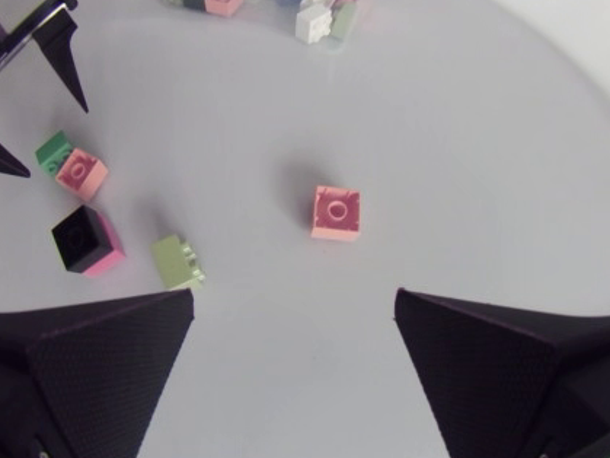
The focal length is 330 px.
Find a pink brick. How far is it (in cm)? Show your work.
Pixel: (335, 226)
Edges: (335, 238), (338, 188)
Size in the image = √((338 − 335)² + (238 − 188)²) = 50 px
Real size ≈ 3.5 cm
Distance from the camera = focal length × real size ÷ size in the image = 330 × 3.5 ÷ 50 = 23.1 cm
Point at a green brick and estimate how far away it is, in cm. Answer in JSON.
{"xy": [54, 150], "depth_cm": 21.2}
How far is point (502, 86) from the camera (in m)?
0.325
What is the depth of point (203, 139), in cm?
26.0
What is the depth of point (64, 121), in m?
0.258
